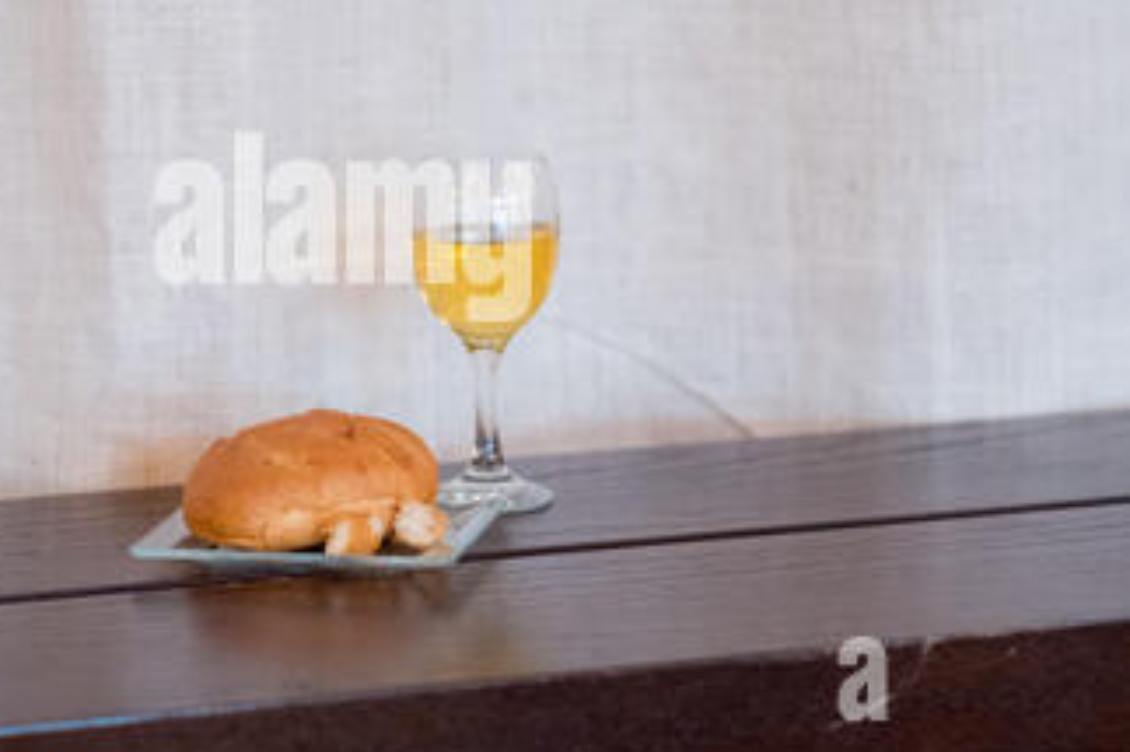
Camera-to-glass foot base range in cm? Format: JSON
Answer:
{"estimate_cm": 130}
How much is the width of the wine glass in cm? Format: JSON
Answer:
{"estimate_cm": 6}
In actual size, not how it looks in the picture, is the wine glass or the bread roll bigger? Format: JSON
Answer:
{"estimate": "wine glass"}
